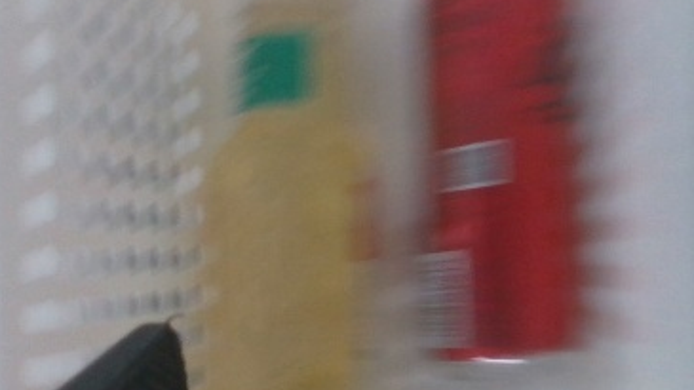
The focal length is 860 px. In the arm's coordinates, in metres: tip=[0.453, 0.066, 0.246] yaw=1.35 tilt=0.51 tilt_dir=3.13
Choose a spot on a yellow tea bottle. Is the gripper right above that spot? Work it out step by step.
Yellow tea bottle: pixel (278, 236)
Where the gripper would land: (504, 305)
Error right in the image ~ -0.081 m
Error up in the image ~ 0.028 m
Image right, in the arm's axes = (cos(yaw), sin(yaw)) = (cos(1.35), sin(1.35)) = (0.219, 0.976)
Image up, in the arm's axes = (-sin(yaw), cos(yaw)) = (-0.976, 0.219)
Move = error right * image right + error up * image up = -0.081 * (0.219, 0.976) + 0.028 * (-0.976, 0.219) = (-0.045, -0.073) m
Goal = tip + move = (0.453, 0.066) + (-0.045, -0.073) = (0.408, -0.007) m
Distance to move = sqrt((-0.045)**2 + (-0.073)**2) = 0.086 m
Lined up (within 0.02 m)? 0.086 >= 0.02, so no
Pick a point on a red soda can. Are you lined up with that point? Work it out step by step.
Red soda can: pixel (501, 160)
Where the gripper would land: (504, 305)
Error right in the image ~ 0.001 m
Error up in the image ~ 0.050 m
Image right, in the arm's axes = (cos(yaw), sin(yaw)) = (cos(1.35), sin(1.35)) = (0.219, 0.976)
Image up, in the arm's axes = (-sin(yaw), cos(yaw)) = (-0.976, 0.219)
Move = error right * image right + error up * image up = 0.001 * (0.219, 0.976) + 0.050 * (-0.976, 0.219) = (-0.049, 0.012) m
Goal = tip + move = (0.453, 0.066) + (-0.049, 0.012) = (0.404, 0.078) m
Distance to move = sqrt((-0.049)**2 + 0.012**2) = 0.050 m
Lined up (within 0.02 m)? 0.050 >= 0.02, so no
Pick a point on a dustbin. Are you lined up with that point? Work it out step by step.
Dustbin: pixel (97, 179)
Where the gripper would land: (504, 305)
Error right in the image ~ -0.134 m
Error up in the image ~ 0.049 m
Image right, in the arm's axes = (cos(yaw), sin(yaw)) = (cos(1.35), sin(1.35)) = (0.219, 0.976)
Image up, in the arm's axes = (-sin(yaw), cos(yaw)) = (-0.976, 0.219)
Move = error right * image right + error up * image up = -0.134 * (0.219, 0.976) + 0.049 * (-0.976, 0.219) = (-0.077, -0.120) m
Goal = tip + move = (0.453, 0.066) + (-0.077, -0.120) = (0.376, -0.054) m
Distance to move = sqrt((-0.077)**2 + (-0.120)**2) = 0.143 m
Lined up (within 0.02 m)? 0.143 >= 0.02, so no
